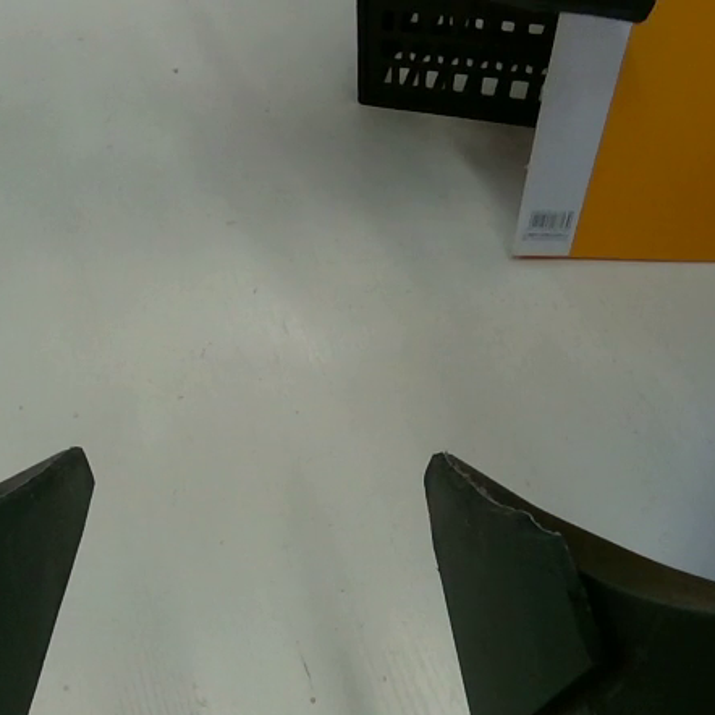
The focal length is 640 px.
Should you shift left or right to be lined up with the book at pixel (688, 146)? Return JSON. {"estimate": "right"}
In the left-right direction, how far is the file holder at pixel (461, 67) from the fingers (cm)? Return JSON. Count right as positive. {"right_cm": 13.2}
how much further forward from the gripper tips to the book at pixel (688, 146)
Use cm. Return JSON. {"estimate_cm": 24.9}
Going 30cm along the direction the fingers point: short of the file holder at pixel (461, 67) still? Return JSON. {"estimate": true}
